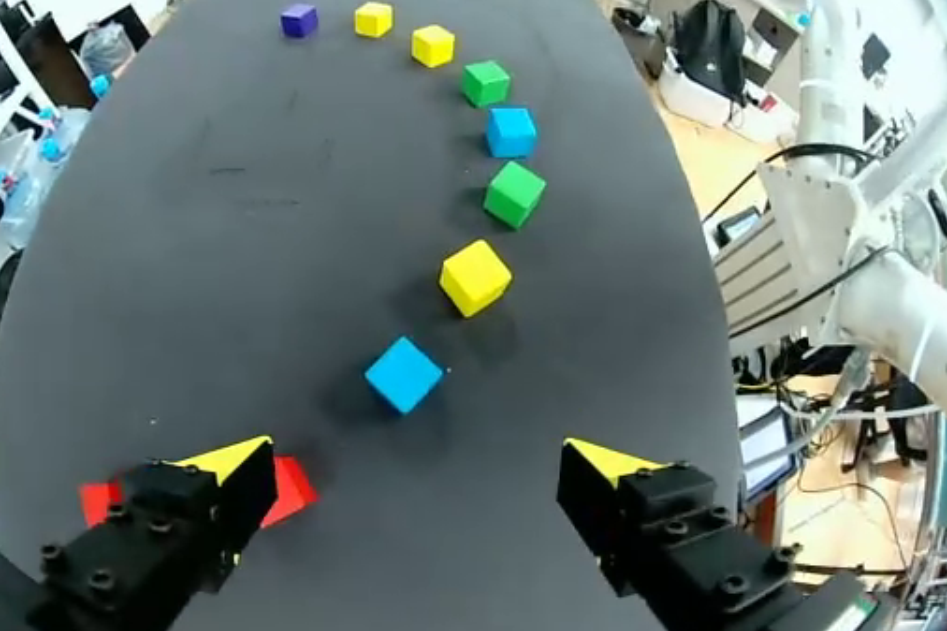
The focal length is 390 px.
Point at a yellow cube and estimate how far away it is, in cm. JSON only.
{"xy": [474, 279], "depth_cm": 22.6}
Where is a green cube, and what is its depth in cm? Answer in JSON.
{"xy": [513, 193], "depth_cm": 25.0}
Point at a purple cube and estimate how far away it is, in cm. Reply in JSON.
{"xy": [296, 21], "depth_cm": 34.6}
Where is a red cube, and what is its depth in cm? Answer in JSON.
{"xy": [289, 489], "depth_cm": 18.1}
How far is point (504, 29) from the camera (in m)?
0.38
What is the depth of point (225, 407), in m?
0.22
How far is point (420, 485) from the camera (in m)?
0.21
